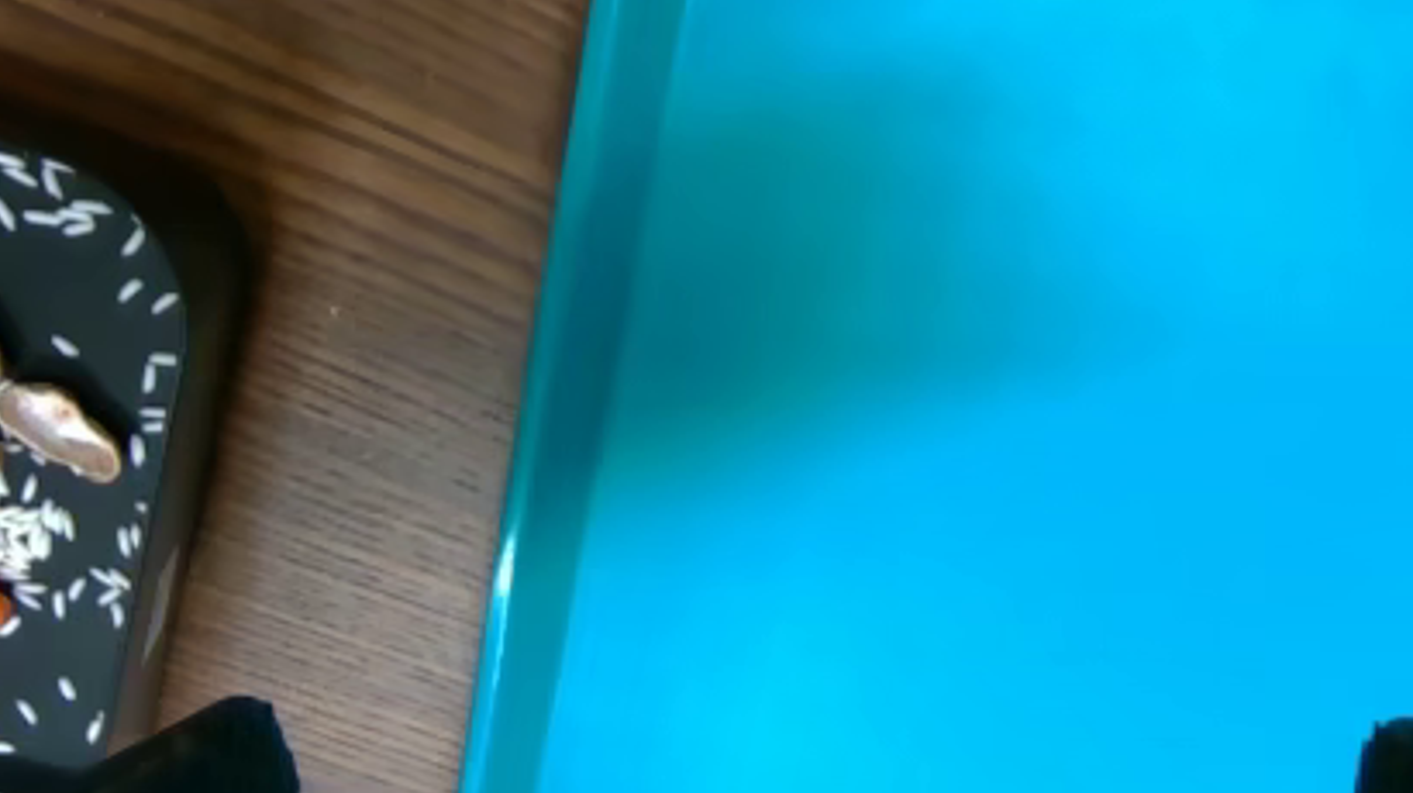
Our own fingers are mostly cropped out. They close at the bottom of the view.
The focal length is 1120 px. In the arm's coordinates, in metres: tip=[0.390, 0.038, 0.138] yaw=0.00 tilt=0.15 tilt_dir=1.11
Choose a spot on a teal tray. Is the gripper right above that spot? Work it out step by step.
Teal tray: pixel (1232, 346)
Where the gripper would land: (778, 310)
Offset right in the picture ≈ 0.097 m
Offset up in the picture ≈ -0.008 m
Picture right, in the arm's axes = (cos(yaw), sin(yaw)) = (cos(0.00), sin(0.00)) = (1.000, 0.000)
Picture up, in the arm's axes = (-sin(yaw), cos(yaw)) = (0.000, 1.000)
Move = offset right × picture right + offset up × picture up = 0.097 × (1.000, 0.000) + (-0.008) × (0.000, 1.000) = (0.097, -0.008) m
New position = tip + move = (0.390, 0.038) + (0.097, -0.008) = (0.487, 0.030) m
Distance to move = √(0.097² + (-0.008)²) = 0.097 m
Lined up (within 0.02 m)? 0.097 ≥ 0.02, so no
